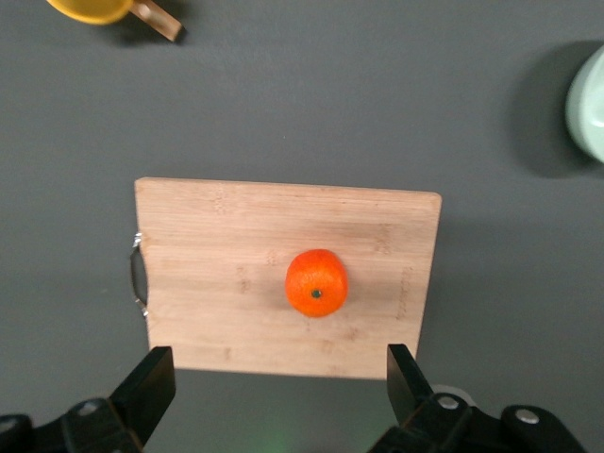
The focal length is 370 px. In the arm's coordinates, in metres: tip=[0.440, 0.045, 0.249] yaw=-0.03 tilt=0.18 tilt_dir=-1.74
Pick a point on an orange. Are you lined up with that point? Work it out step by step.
Orange: at (315, 282)
Going straight down, the gripper lands at: (301, 226)
Offset right in the image ≈ 0.015 m
Offset up in the image ≈ -0.044 m
Image right, in the arm's axes = (cos(yaw), sin(yaw)) = (cos(-0.03), sin(-0.03)) = (1.000, -0.030)
Image up, in the arm's axes = (-sin(yaw), cos(yaw)) = (0.030, 1.000)
Move = offset right × image right + offset up × image up = 0.015 × (1.000, -0.030) + (-0.044) × (0.030, 1.000) = (0.014, -0.044) m
Target = tip + move = (0.440, 0.045) + (0.014, -0.044) = (0.454, 0.001) m
Length of the move = √(0.014² + (-0.044)²) = 0.046 m
Lined up (within 0.02 m)? 0.046 ≥ 0.02, so no
